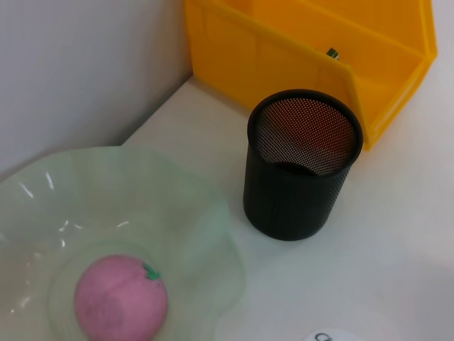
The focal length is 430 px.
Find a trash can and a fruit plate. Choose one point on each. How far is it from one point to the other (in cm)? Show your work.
Trash can: at (305, 135), depth: about 36.9 cm
Fruit plate: at (81, 206), depth: about 37.0 cm
Gap across the image: about 20.0 cm
Depth gap = 37.0 - 36.9 = 0.1 cm
Straight-line distance = sqrt(gap across the image^2 + depth gap^2) = sqrt(20.0^2 + 0.1^2) = 20.0 cm
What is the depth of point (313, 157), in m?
0.39
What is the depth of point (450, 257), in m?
0.37
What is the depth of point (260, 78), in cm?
40.2
